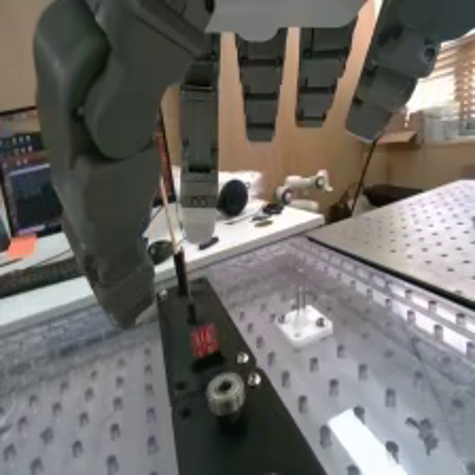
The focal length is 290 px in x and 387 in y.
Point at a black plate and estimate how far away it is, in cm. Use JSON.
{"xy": [200, 433], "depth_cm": 17.4}
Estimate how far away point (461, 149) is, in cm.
228.8
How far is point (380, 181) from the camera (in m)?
2.957
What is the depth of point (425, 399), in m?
0.173
